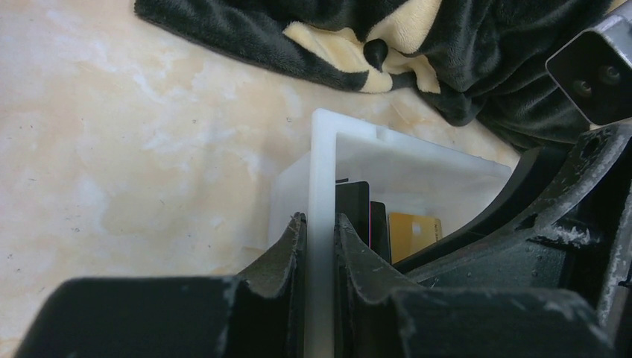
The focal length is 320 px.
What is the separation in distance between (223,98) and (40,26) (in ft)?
0.306

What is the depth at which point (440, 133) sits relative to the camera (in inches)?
12.57

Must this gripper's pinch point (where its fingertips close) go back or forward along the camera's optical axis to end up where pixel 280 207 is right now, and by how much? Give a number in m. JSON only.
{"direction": "forward", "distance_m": 0.038}

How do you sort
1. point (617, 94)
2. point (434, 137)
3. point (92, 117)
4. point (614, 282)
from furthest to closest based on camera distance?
point (434, 137) > point (92, 117) > point (617, 94) > point (614, 282)

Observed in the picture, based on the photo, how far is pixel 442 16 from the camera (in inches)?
8.65

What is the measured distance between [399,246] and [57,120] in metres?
0.208

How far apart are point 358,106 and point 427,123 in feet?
0.278

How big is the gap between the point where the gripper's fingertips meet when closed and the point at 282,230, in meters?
0.039

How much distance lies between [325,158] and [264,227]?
0.080 metres

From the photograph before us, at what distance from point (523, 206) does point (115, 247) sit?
0.620 ft

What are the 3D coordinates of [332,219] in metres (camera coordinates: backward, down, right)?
(-0.128, 0.016, 0.004)

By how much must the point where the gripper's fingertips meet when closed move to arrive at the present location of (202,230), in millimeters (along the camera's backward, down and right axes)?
(-27, 9, -65)

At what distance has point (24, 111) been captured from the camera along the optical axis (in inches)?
5.80

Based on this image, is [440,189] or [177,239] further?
[440,189]

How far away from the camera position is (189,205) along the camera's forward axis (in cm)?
17.6

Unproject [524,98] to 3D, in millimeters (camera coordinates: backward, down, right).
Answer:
(-282, -72, 180)

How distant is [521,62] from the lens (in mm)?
259

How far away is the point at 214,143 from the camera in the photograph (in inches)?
7.57

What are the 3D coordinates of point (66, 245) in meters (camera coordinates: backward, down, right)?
(-0.143, 0.030, -0.114)

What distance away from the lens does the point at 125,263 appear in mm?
153

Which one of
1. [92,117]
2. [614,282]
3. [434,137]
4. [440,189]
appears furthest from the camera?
[434,137]

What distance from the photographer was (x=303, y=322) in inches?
4.58

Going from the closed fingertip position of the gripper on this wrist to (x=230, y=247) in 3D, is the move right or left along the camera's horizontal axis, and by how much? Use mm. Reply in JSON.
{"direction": "left", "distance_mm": 51}

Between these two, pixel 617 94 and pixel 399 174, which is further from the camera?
pixel 399 174

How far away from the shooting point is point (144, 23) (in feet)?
0.618

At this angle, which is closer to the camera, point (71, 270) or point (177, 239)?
point (71, 270)

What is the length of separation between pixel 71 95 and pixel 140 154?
42 mm
